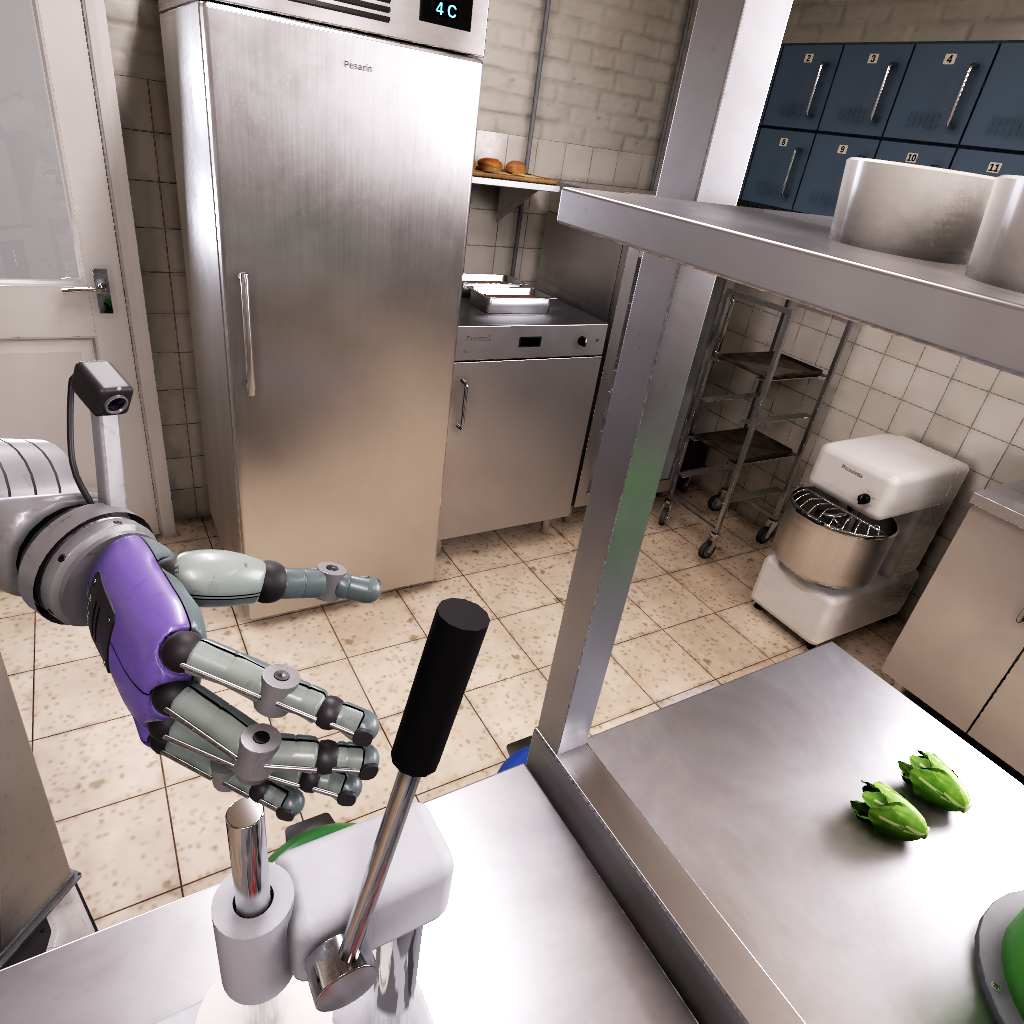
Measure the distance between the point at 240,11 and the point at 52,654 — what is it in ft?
6.37

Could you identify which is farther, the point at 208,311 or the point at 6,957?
the point at 208,311

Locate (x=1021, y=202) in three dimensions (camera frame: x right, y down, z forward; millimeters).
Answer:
(216, -131, 283)

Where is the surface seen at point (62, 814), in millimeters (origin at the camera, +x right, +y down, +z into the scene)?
(-1158, 779, 1718)

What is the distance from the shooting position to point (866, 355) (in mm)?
2960

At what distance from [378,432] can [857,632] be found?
2.20 meters

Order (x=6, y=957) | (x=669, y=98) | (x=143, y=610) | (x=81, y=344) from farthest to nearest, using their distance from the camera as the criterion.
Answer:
1. (x=669, y=98)
2. (x=81, y=344)
3. (x=6, y=957)
4. (x=143, y=610)

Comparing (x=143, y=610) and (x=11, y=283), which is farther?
(x=11, y=283)

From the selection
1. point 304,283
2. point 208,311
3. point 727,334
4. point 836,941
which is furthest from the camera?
point 727,334

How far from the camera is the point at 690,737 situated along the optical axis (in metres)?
1.04

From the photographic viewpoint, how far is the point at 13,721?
1105 mm

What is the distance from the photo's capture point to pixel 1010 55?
2165 mm

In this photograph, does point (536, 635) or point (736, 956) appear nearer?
point (736, 956)

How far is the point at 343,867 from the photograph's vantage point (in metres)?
0.48

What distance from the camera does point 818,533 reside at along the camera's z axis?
249.1 cm

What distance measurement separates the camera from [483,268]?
3057 mm

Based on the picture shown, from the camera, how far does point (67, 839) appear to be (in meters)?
1.67

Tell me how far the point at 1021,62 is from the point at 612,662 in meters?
2.40

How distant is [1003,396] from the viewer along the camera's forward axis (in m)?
2.53

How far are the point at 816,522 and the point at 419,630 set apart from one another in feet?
4.99

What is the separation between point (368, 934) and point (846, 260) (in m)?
0.52

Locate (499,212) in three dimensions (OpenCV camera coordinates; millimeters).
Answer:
(-55, -1320, 2938)

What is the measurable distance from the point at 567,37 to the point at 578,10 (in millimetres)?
101
